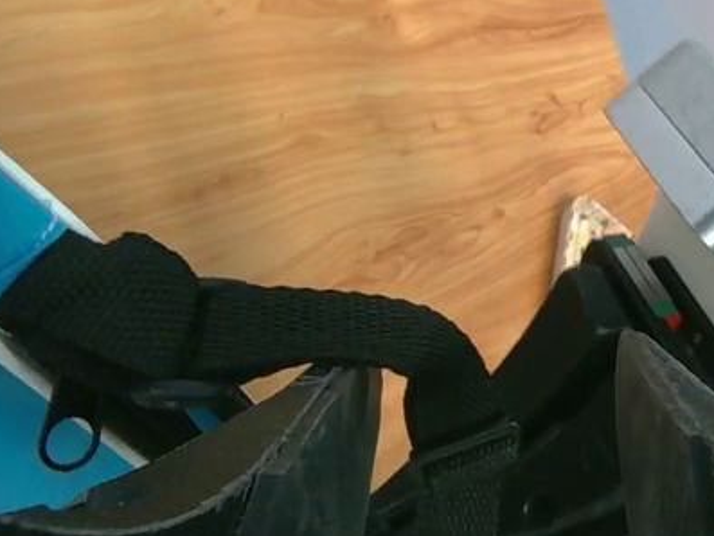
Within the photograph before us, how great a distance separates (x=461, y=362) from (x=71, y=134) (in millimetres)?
276

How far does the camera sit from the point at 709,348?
0.172 meters

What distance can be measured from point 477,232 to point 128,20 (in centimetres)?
26.7

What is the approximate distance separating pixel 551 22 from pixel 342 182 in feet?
0.999

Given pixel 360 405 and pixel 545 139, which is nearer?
pixel 360 405

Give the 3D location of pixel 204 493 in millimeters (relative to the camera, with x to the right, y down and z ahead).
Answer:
(-14, 21, 77)

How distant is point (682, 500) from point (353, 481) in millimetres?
50

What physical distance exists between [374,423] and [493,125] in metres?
0.479

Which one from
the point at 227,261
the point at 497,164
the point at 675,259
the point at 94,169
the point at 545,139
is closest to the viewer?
the point at 675,259

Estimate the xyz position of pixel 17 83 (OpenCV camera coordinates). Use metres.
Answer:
(-0.147, -0.082, 0.373)

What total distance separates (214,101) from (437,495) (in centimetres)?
30.3

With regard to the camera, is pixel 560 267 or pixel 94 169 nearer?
pixel 94 169

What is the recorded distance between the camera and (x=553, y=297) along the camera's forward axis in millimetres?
188

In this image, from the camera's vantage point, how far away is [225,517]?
0.070 meters

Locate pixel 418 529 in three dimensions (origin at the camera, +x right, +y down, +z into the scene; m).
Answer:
(0.015, 0.064, 0.192)

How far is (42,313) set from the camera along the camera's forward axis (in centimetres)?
14.7

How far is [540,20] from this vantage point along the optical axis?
0.655 meters

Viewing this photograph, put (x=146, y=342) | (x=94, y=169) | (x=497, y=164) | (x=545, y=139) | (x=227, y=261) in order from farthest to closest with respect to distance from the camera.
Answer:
(x=545, y=139), (x=497, y=164), (x=227, y=261), (x=94, y=169), (x=146, y=342)

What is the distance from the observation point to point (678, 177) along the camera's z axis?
136 mm

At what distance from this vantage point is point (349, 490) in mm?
117

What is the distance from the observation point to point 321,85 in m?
0.485

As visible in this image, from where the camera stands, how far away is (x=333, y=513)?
0.107 meters

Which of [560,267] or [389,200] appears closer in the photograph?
[389,200]
